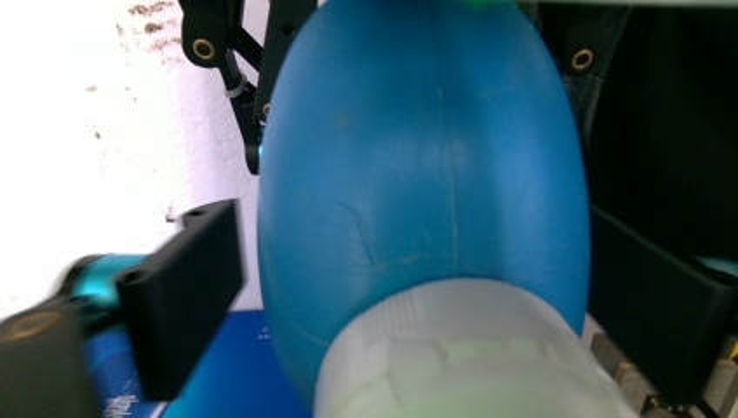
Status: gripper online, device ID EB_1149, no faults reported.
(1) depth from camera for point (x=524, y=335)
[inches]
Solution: Approx. 1.8 inches.
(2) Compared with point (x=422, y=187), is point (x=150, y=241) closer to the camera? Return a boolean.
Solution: False
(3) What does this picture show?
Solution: A close-up of a rounded blue object with a white cap-like part at its near end, between a gripper's black jaws, with a pale, marked wall behind on the left.
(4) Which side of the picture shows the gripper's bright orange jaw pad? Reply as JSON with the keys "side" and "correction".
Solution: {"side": null, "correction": "The gripper's jaw pads are black, not bright orange."}
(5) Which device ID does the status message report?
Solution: EB_1149
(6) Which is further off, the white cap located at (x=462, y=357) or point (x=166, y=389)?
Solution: Point (x=166, y=389).
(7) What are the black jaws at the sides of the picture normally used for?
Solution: Gripping and holding objects
